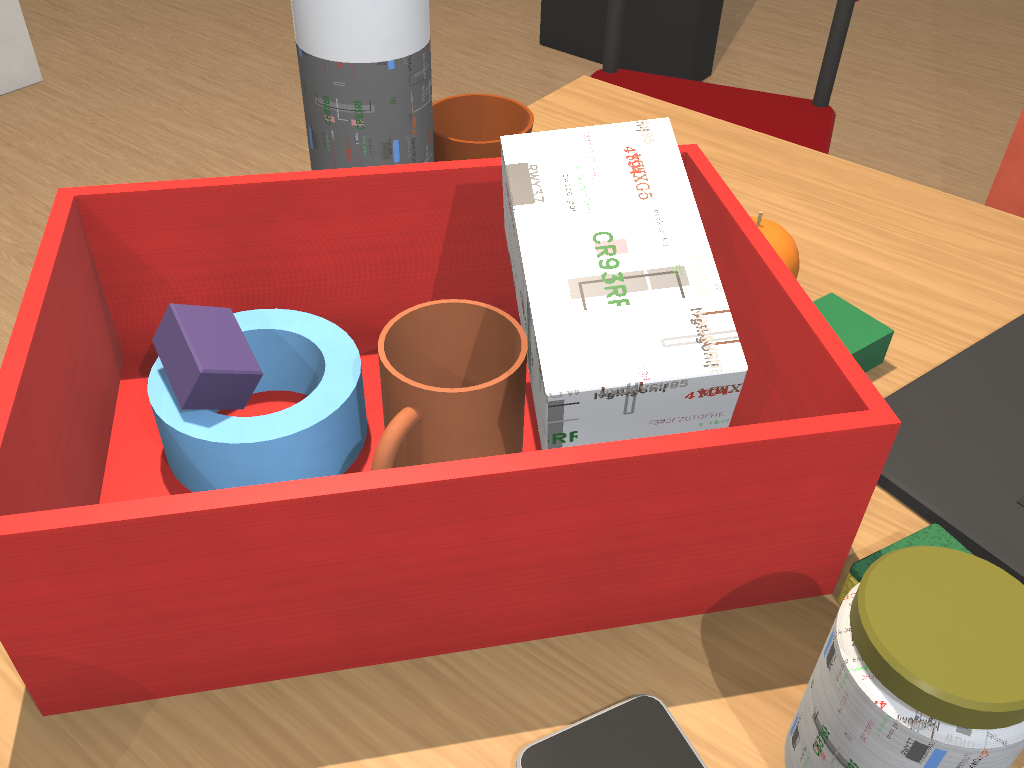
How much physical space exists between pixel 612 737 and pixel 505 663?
63 millimetres

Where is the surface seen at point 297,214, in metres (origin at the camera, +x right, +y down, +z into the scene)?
(-0.128, -0.101, 0.566)

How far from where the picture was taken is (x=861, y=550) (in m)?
0.508

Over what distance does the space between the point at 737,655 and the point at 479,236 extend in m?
0.296

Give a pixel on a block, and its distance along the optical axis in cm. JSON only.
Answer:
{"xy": [206, 357], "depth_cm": 48.7}

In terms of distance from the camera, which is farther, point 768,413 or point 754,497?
point 768,413

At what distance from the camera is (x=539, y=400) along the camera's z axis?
44.7cm

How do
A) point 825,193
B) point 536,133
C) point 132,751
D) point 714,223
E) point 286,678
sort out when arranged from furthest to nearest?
1. point 825,193
2. point 714,223
3. point 536,133
4. point 286,678
5. point 132,751

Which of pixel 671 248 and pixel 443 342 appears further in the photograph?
pixel 443 342

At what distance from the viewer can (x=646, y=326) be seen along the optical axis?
1.387ft

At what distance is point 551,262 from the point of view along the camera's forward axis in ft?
1.455

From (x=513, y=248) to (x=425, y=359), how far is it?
3.12 inches

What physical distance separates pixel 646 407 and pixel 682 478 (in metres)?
0.039

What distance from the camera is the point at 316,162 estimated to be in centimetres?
65.7

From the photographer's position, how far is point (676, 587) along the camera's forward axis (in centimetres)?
45.4

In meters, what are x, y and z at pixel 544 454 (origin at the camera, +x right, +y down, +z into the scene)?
(0.013, 0.029, 0.387)

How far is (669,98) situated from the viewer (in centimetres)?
166.5

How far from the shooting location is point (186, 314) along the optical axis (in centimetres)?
50.3
